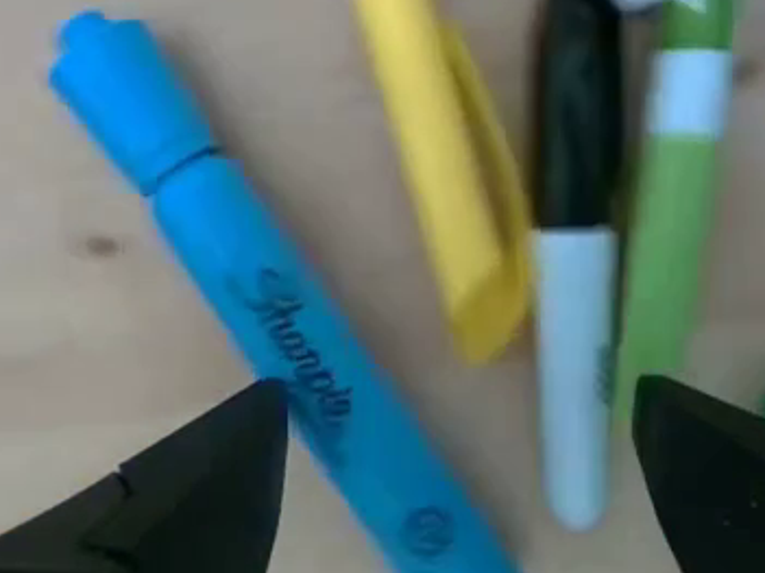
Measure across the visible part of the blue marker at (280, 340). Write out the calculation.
Actual size ≈ 1.5 cm
Opposite edges: (250, 362), (332, 304)
Size in pixels = sqrt((332 - 250)^2 + (362 - 304)^2) = 100 px
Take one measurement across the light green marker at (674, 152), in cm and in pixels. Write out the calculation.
Actual size ≈ 1.0 cm
Opposite edges: (641, 148), (713, 158)
Size in pixels = sqrt((713 - 641)^2 + (158 - 148)^2) = 73 px
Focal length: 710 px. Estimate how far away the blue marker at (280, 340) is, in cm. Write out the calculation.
Depth = focal length * actual size / size in pixels = 710 * 1.5 / 100 = 10.7 cm
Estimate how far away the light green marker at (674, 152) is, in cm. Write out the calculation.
Depth = focal length * actual size / size in pixels = 710 * 1.0 / 73 = 9.7 cm
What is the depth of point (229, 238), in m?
0.106
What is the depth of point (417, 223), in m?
0.117
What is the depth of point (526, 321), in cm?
11.7
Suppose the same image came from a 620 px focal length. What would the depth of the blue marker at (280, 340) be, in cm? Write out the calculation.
Depth = focal length * actual size / size in pixels = 620 * 1.5 / 100 = 9.3 cm
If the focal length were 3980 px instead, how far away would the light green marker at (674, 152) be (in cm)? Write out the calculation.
Depth = focal length * actual size / size in pixels = 3980 * 1.0 / 73 = 54.5 cm
